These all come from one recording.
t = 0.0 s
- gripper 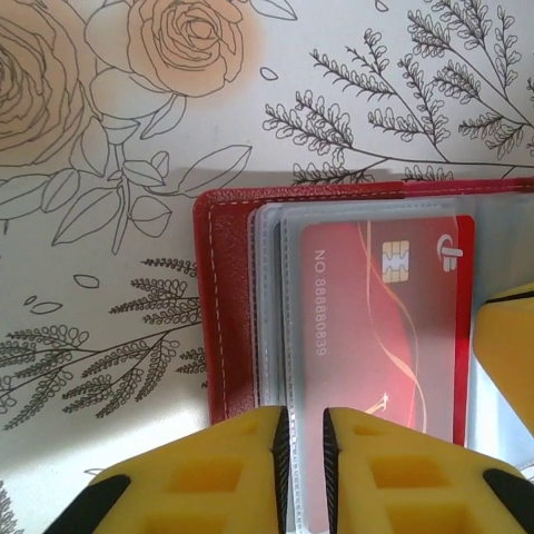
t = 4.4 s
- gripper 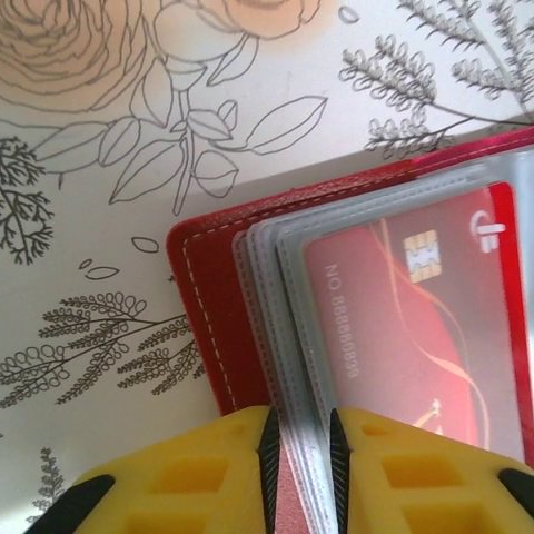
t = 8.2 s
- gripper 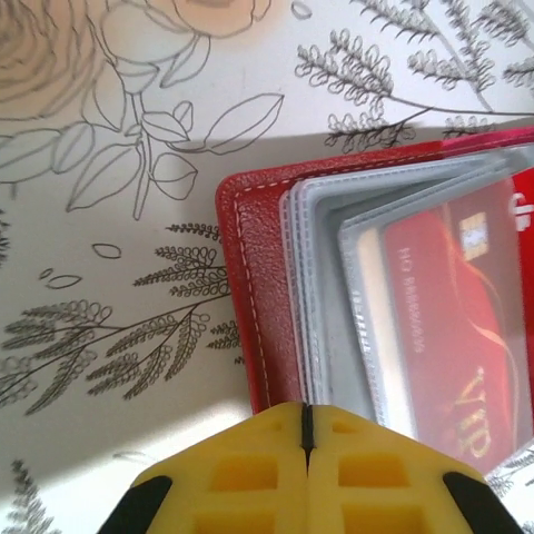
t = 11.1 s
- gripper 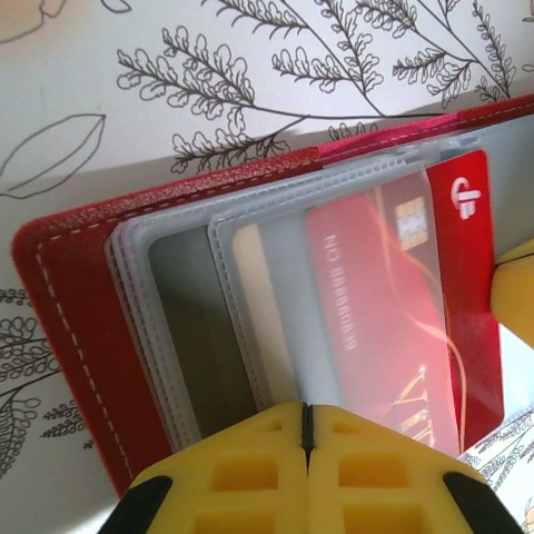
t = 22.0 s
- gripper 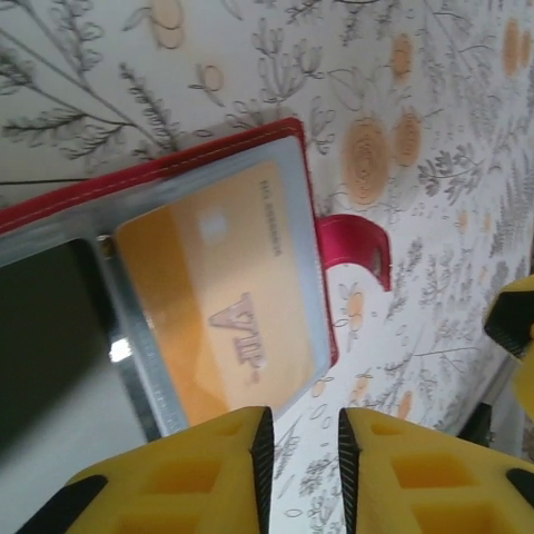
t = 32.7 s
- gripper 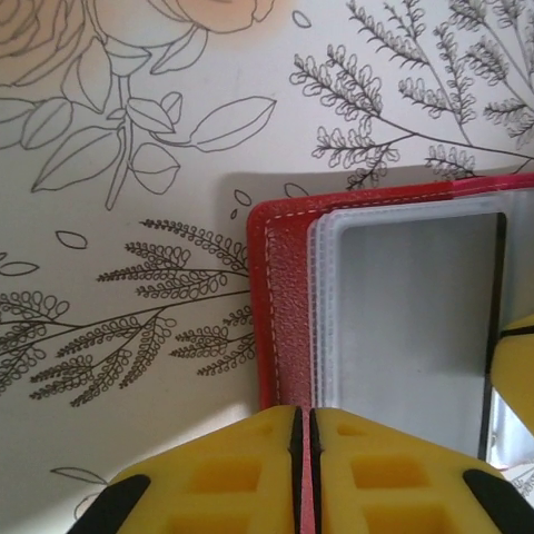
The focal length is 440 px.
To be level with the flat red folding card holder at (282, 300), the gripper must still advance 15 mm.
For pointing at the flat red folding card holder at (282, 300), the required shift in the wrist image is up.
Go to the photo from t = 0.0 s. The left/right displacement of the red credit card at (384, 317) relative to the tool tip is 21 mm to the right.
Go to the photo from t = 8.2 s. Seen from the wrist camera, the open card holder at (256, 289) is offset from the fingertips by 11 mm to the left.
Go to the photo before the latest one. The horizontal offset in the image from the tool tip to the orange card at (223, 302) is 24 mm to the left.
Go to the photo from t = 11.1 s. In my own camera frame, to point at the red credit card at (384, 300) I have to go up.
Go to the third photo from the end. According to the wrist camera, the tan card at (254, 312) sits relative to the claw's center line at 27 mm up.
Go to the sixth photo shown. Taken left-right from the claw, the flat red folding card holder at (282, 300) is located 6 mm to the left.
